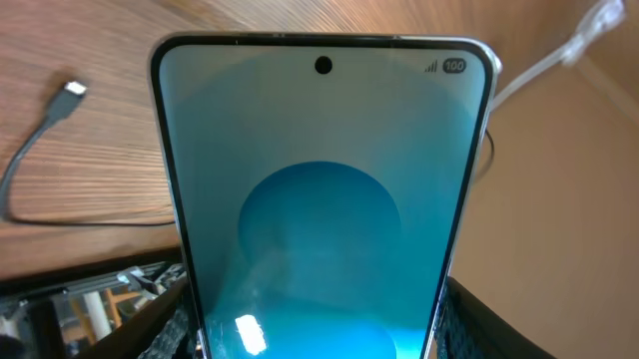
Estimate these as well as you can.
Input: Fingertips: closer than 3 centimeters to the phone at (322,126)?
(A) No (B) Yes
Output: A
